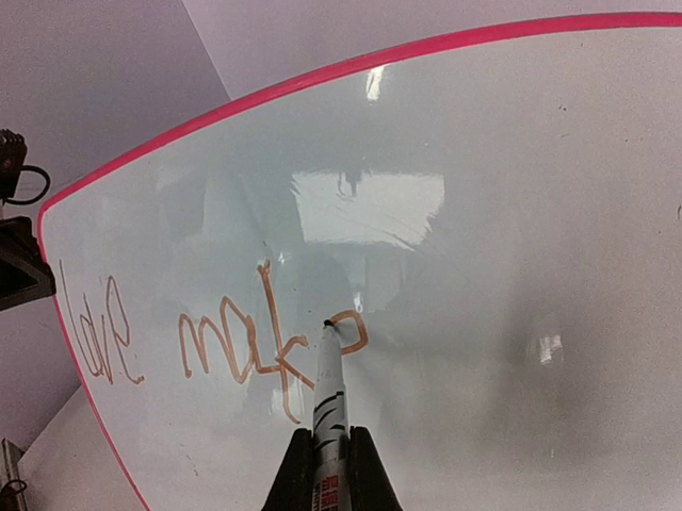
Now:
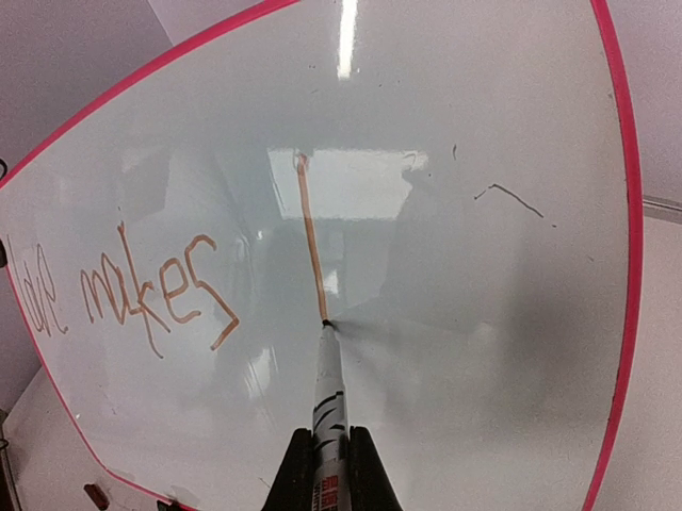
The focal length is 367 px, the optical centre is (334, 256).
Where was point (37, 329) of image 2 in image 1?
[92, 376]
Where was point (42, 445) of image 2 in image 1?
[67, 493]
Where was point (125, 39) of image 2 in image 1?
[169, 64]
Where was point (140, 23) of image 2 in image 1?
[185, 49]
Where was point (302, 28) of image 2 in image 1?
[547, 69]
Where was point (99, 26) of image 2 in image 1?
[144, 47]
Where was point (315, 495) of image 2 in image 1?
on the gripper
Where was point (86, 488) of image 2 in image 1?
out of view
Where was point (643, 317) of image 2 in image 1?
out of view
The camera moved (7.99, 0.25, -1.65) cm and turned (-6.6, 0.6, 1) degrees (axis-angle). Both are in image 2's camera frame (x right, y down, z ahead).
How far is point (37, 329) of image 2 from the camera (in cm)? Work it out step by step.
Match in image 1: (92, 376)
Lens distortion: too large to triangulate
Depth by eye ≈ 24.6 cm
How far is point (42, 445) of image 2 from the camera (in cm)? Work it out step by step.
Match in image 1: (67, 493)
Lens distortion: too large to triangulate
Depth by eye ≈ 37.3 cm
